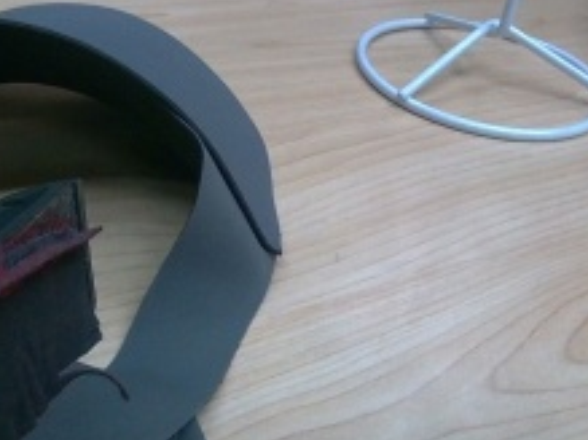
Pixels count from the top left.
i need the depth for the surface at [575, 417]
(in millimetres) Answer in JSON.
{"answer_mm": 158}
Find the grey visor and give the pixel. Answer in JSON.
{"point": [178, 119]}
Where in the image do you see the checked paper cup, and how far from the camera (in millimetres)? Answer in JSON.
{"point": null, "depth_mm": null}
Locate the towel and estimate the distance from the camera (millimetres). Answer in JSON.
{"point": null, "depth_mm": null}
